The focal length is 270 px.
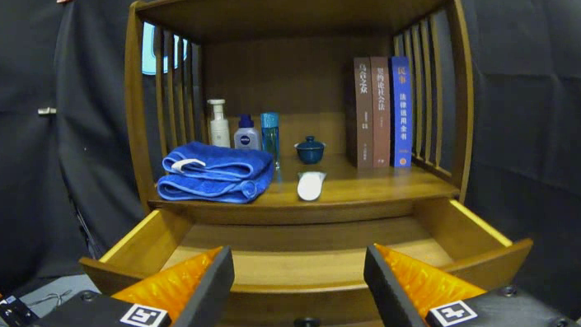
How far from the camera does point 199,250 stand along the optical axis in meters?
0.461

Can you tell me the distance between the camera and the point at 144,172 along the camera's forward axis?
40.6 cm

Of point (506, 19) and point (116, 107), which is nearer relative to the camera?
point (506, 19)

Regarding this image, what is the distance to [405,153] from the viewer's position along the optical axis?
55.1 cm

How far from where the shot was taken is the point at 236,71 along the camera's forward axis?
68.0 cm

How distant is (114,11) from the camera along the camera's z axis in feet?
2.888

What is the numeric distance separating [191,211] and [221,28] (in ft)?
1.524

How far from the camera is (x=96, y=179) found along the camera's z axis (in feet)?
3.546

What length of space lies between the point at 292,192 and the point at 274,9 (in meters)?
0.386

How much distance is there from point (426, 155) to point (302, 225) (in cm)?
31.1

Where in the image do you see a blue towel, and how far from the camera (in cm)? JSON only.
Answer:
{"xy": [215, 173], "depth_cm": 42.7}

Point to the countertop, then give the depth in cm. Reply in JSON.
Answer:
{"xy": [359, 191], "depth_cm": 44.0}

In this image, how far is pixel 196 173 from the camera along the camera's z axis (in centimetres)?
42.4

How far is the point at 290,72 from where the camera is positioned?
0.678 m

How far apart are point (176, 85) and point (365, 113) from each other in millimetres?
423

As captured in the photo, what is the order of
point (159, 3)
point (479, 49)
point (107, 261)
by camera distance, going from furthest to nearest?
point (479, 49)
point (159, 3)
point (107, 261)

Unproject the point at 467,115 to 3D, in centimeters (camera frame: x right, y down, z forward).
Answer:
(27.4, -8.0, 34.7)

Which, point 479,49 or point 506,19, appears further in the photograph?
point 479,49

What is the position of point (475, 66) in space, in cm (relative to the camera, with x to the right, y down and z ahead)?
(71.0, -41.5, 79.5)
